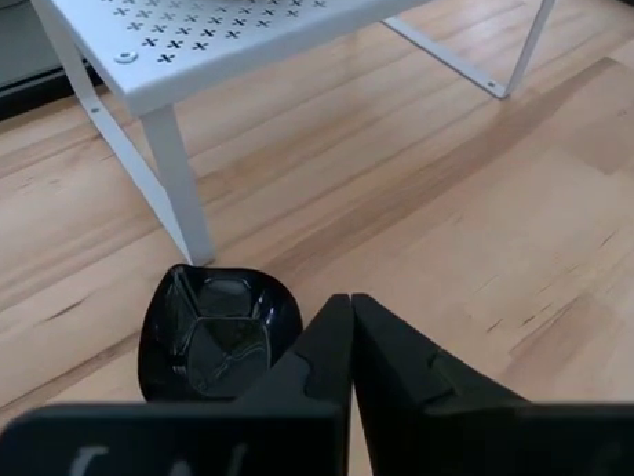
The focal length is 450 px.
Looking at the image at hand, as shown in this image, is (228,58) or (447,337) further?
(447,337)

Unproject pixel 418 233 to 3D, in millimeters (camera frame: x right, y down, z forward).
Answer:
(71, -3, 313)

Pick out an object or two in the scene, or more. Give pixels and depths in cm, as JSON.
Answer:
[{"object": "white perforated shelf", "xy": [185, 28], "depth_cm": 20.2}]

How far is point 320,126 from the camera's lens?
14.95 inches

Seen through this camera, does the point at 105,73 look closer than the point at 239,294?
Yes

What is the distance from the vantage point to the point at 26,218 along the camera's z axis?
30.9 cm

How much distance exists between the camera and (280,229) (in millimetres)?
311

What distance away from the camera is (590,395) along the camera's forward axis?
0.815 ft

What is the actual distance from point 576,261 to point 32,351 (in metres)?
0.348

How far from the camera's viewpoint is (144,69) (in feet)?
0.601

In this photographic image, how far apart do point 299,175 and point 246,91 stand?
0.386 ft

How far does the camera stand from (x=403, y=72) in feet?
1.413

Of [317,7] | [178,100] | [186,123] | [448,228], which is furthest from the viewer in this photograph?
[186,123]

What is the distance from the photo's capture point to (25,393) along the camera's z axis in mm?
238

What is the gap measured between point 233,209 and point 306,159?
0.244 feet

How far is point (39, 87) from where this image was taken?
1.236 feet

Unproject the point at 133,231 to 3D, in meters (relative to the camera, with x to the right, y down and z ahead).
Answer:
(-0.127, -0.005, 0.307)

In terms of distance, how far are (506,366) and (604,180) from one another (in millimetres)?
191
